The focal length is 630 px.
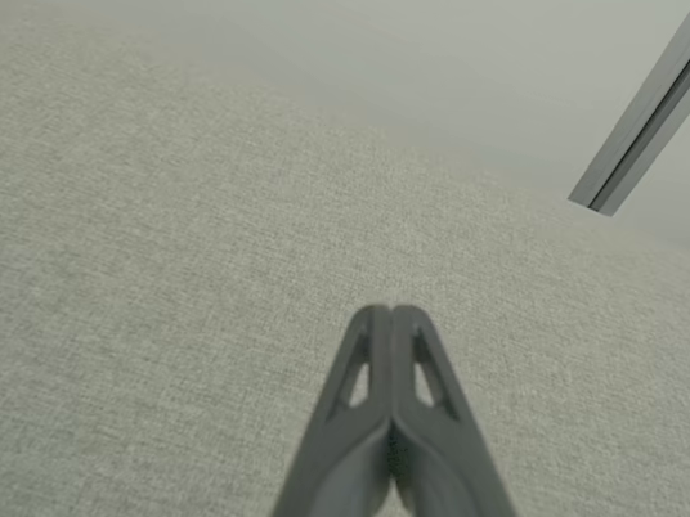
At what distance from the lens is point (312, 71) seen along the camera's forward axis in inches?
28.09

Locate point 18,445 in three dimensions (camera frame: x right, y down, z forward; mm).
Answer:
(-88, 51, 176)

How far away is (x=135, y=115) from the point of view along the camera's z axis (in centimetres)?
32.8

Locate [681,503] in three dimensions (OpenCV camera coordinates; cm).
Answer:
(12.8, 9.4, 22.5)

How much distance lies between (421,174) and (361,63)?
0.357 metres

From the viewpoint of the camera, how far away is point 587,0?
620 millimetres

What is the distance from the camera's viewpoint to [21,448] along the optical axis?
0.176m

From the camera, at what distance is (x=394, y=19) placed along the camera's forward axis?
66.8cm

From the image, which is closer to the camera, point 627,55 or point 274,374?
point 274,374

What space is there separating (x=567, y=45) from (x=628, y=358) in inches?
18.18

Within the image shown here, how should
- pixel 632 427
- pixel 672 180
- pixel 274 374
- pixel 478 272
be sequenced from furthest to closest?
pixel 672 180, pixel 478 272, pixel 632 427, pixel 274 374

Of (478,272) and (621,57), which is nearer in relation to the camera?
(478,272)

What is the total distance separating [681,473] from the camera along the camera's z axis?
0.236 m

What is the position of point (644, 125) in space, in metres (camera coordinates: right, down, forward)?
(0.336, -0.150, 0.682)

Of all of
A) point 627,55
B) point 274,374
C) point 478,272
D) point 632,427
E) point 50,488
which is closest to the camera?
point 50,488

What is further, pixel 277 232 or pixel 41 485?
pixel 277 232

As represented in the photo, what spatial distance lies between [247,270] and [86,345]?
0.224ft

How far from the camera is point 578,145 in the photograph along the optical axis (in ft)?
2.307

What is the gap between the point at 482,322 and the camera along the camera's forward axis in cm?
27.3

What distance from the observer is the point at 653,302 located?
1.118 ft

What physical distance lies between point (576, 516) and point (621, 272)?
0.195m

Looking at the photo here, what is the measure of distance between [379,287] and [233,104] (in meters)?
0.169

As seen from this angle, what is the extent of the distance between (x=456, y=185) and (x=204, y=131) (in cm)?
15.3
